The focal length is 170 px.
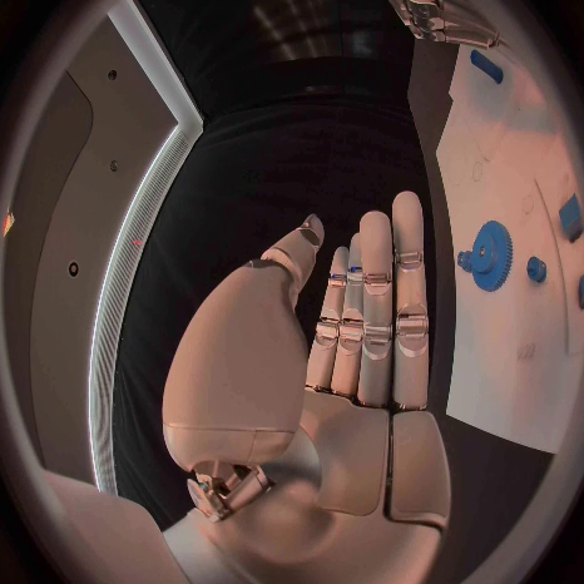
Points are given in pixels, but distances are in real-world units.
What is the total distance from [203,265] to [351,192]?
719 millimetres

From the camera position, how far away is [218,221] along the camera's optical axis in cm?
79.1

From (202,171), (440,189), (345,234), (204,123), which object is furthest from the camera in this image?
(204,123)

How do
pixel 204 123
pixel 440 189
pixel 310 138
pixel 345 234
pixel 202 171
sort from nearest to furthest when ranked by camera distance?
pixel 440 189 → pixel 345 234 → pixel 310 138 → pixel 202 171 → pixel 204 123

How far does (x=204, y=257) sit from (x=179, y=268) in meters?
0.185

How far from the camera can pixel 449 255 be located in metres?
0.211

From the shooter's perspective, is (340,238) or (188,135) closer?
(340,238)

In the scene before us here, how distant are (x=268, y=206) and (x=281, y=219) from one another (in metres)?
0.098

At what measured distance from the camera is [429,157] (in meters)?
0.278

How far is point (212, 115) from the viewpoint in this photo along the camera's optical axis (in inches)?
47.53

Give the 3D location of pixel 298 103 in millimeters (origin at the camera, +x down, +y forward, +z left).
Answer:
(-1095, 938, -40)

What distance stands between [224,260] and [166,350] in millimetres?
486

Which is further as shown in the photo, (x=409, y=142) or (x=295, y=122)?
(x=295, y=122)

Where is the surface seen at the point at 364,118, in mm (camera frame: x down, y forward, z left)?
(-847, 764, -429)

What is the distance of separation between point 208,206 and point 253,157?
13.58 inches

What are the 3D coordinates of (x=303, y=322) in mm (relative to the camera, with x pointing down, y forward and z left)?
(83, 566, -40)

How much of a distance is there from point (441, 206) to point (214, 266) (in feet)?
2.651

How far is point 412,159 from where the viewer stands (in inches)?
24.58

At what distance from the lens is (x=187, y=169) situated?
3.511ft

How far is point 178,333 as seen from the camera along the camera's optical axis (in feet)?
2.296

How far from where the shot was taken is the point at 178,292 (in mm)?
755

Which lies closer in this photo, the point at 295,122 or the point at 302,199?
the point at 302,199

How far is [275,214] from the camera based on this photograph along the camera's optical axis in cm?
70.4
